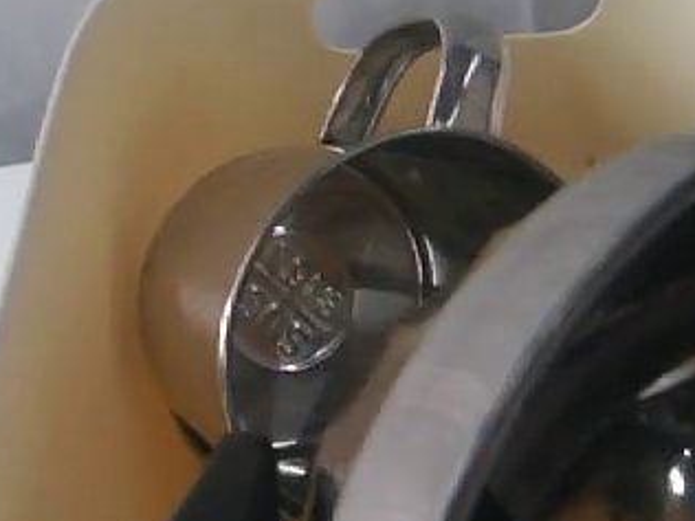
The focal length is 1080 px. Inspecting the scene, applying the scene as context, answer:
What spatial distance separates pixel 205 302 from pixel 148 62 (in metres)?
0.065

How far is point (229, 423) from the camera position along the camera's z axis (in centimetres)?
22.0

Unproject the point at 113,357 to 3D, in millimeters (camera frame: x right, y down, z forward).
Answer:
(-51, 21, 234)

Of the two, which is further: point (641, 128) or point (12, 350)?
point (641, 128)

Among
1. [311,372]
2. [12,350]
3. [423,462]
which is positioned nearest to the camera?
[423,462]

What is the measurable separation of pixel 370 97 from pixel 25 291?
0.084 metres

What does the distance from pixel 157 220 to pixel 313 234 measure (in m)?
0.050

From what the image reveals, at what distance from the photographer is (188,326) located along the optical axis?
0.231m

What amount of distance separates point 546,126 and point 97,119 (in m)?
0.144

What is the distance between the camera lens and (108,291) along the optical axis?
236 mm

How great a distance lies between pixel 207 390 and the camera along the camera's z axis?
0.743 feet

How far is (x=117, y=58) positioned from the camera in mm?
248

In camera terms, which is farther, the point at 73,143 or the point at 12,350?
the point at 73,143

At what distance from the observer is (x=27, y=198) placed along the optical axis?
21.9 cm

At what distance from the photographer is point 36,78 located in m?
0.478

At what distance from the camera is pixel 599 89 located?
0.308 metres

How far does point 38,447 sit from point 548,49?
6.98 inches

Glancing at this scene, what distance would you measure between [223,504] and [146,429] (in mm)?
150

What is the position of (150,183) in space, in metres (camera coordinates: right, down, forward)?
(-0.047, -0.019, 0.258)

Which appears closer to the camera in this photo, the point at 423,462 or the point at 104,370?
the point at 423,462

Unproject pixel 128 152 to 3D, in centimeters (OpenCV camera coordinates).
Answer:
(-5.1, -2.5, 24.8)

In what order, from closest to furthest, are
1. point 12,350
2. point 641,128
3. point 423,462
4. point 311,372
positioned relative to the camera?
1. point 423,462
2. point 12,350
3. point 311,372
4. point 641,128

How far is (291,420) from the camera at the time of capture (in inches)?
8.87
